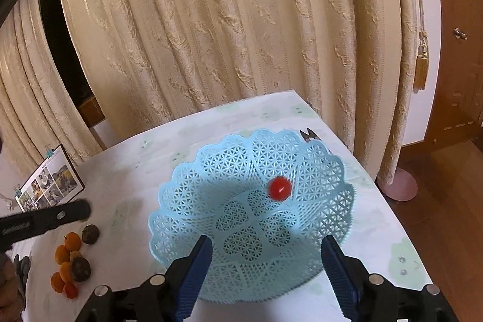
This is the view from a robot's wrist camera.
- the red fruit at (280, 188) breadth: 1.2 inches.
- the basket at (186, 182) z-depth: 10.0 inches.
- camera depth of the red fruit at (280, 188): 9.4 inches.
